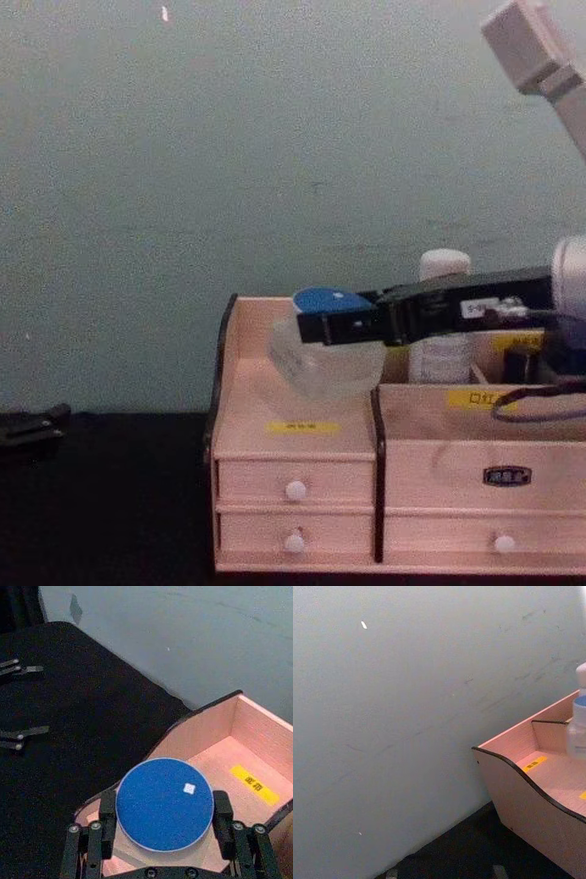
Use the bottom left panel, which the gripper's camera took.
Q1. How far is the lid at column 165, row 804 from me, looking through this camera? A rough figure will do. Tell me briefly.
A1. Measured from the camera, the lid at column 165, row 804 is 15 centimetres away.

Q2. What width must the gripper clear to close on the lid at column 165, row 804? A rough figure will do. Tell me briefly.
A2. In reality, the lid at column 165, row 804 is 5 centimetres wide.

